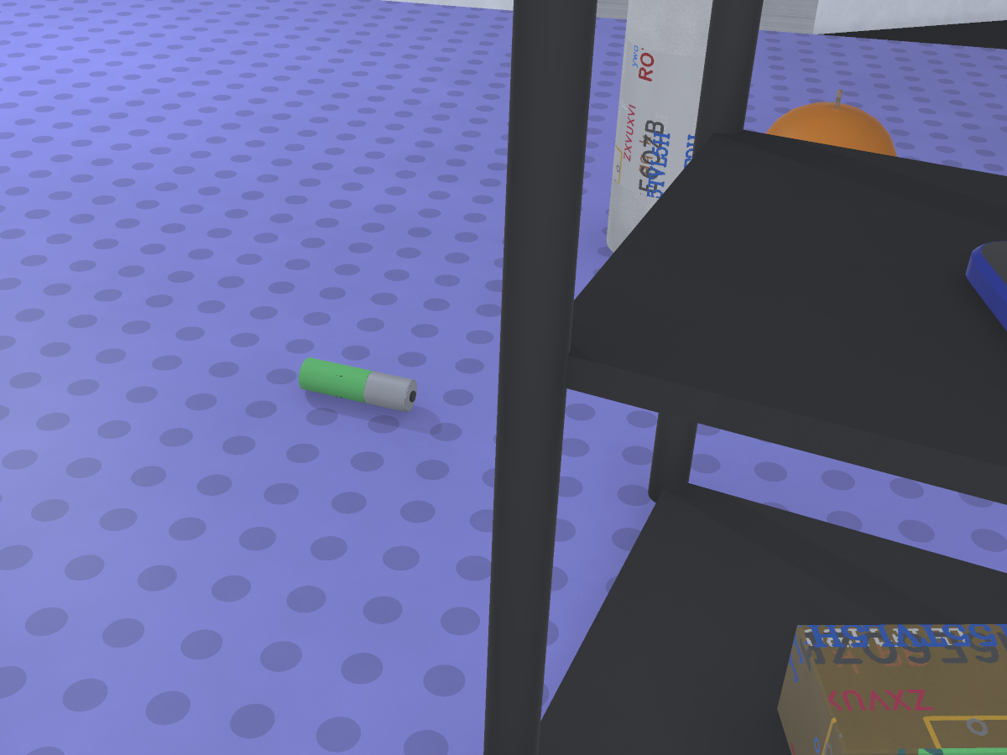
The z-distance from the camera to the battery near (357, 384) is 48.4 cm.
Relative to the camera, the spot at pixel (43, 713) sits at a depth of 34.4 cm.
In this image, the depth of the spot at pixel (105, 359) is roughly 51.5 cm.
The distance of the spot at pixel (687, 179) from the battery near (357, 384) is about 20.5 cm.
